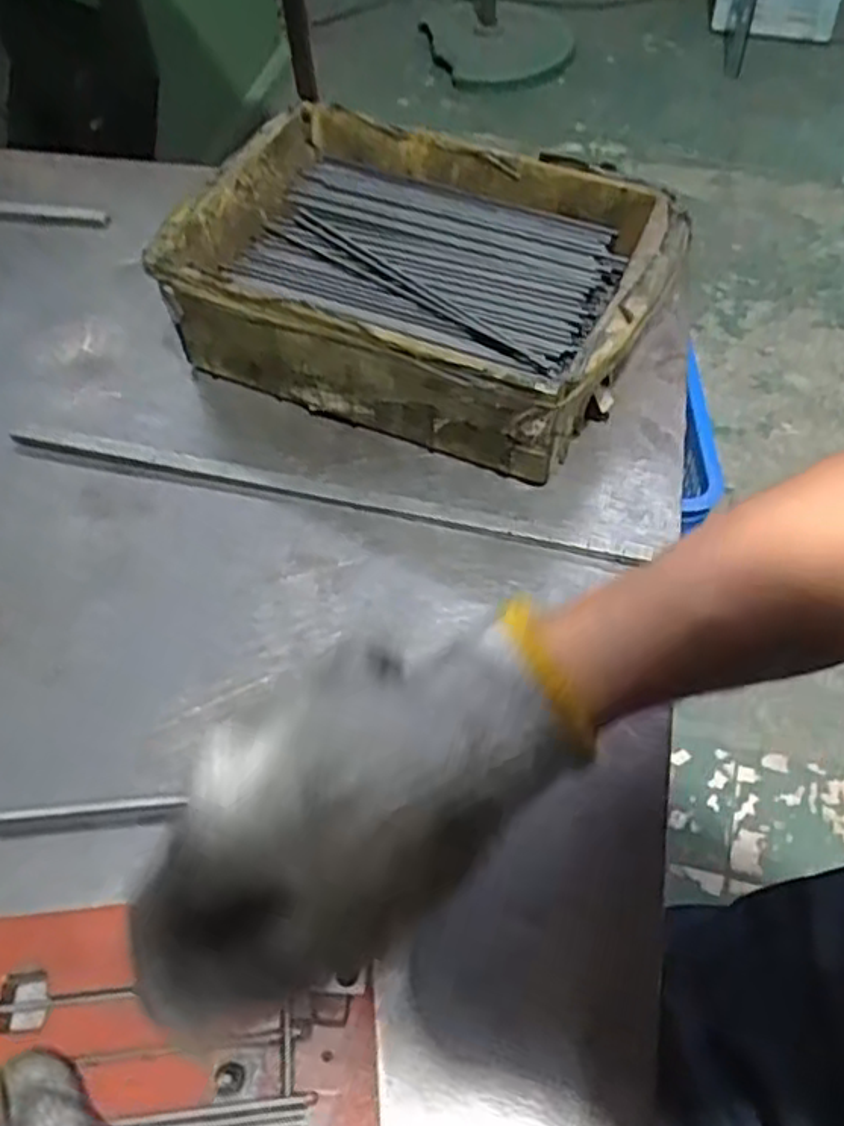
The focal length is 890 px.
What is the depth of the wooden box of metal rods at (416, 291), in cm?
50.3
